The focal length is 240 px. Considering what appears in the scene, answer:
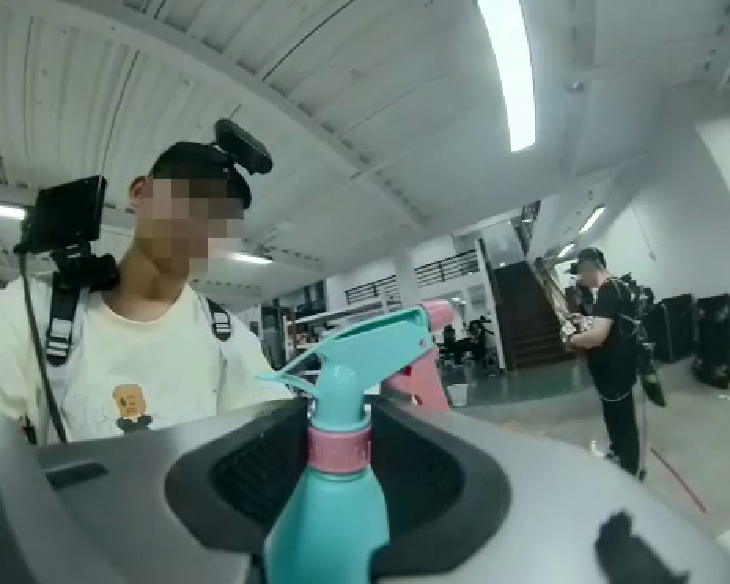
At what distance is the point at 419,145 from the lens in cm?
210.4

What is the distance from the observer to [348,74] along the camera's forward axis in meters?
1.332

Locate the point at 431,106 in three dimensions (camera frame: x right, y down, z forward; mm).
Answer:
(600, -1560, 1682)

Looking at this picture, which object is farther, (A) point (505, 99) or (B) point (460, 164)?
(B) point (460, 164)

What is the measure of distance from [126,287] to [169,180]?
17.3 centimetres

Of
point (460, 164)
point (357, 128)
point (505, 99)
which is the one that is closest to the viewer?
point (505, 99)

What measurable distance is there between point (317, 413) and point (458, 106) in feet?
8.044

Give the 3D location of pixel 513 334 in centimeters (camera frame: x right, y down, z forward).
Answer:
(278.3, 79.3, 409.5)

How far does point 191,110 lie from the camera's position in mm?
1241

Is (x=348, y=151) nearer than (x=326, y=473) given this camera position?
No

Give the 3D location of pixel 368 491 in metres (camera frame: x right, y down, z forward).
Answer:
(0.004, 0.090, 0.090)

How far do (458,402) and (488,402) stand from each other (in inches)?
16.50

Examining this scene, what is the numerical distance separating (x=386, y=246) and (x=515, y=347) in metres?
2.988

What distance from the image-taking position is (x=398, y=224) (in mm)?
3440

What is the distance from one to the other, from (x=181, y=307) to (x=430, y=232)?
3.545 meters

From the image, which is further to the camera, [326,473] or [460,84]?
[460,84]

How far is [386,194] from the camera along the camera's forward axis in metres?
2.567

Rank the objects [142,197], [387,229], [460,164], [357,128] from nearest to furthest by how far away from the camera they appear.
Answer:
[142,197]
[357,128]
[460,164]
[387,229]

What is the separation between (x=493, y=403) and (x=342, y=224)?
128.01 inches

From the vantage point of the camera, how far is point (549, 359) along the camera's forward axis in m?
3.584

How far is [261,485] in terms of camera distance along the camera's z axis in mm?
63

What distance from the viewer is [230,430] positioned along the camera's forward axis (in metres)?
0.062

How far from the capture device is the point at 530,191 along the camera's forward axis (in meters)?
2.833
